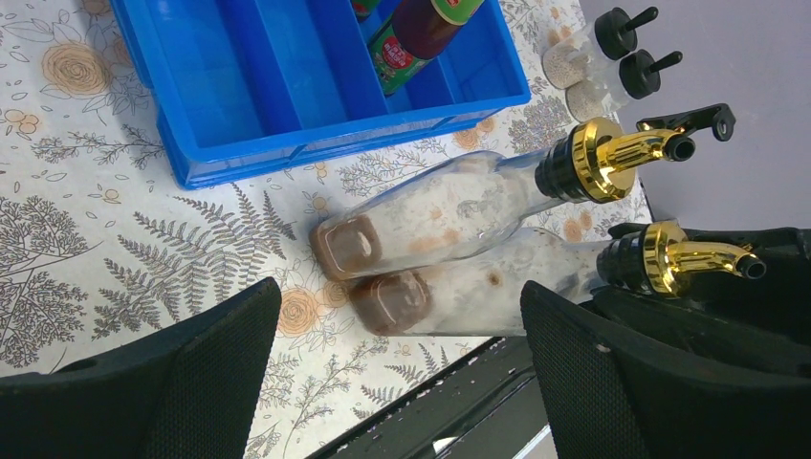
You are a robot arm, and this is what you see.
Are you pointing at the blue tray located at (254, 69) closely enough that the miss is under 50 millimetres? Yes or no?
no
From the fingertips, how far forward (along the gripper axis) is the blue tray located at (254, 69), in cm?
About 24.4 centimetres.
